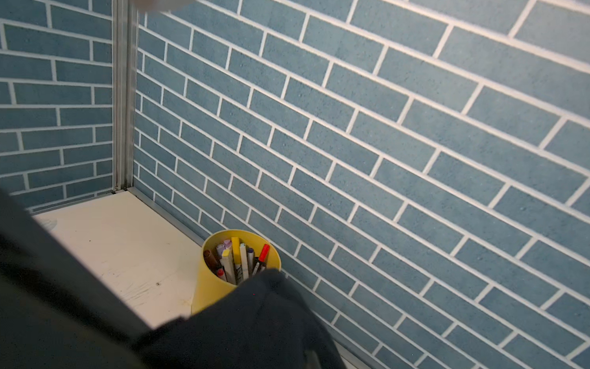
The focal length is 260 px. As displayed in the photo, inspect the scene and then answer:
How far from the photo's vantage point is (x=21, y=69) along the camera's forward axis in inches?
18.65

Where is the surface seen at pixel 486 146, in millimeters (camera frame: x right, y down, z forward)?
(246, -44, 348)

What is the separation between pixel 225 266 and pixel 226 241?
4.0 cm

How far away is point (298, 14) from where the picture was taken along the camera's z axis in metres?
0.42

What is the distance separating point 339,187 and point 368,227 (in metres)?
0.08

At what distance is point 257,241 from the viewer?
0.43m

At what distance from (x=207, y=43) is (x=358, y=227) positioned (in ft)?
1.35

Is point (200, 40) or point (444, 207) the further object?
point (200, 40)

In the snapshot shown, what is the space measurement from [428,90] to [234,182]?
0.37m

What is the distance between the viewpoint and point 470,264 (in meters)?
0.38

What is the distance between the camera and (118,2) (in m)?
0.55

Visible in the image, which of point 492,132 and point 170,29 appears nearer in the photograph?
point 492,132

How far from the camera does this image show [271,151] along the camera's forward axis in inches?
19.41

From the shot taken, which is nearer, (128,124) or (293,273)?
(293,273)

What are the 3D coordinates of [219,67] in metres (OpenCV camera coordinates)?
(-0.140, -0.198, 0.508)

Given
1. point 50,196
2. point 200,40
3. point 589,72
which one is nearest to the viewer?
point 589,72

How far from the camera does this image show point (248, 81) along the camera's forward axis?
0.49 m

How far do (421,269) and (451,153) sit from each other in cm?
17.2

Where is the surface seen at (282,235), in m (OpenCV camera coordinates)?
(-0.025, 0.097, 0.521)

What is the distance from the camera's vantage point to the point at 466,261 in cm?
38.2

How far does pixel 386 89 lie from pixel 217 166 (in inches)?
13.79

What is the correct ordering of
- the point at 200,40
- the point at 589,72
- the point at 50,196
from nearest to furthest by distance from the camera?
the point at 589,72
the point at 200,40
the point at 50,196

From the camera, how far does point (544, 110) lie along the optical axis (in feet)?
1.04
